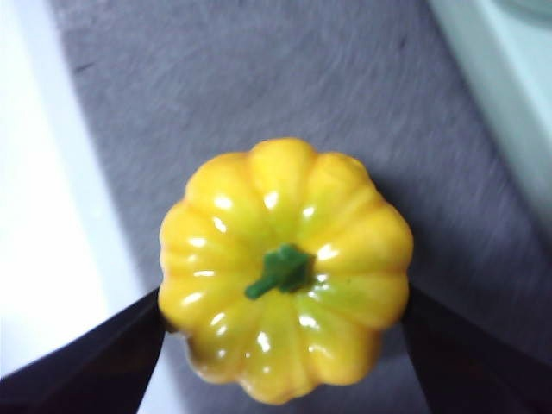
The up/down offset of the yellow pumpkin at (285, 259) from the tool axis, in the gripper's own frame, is 2.6 cm up.
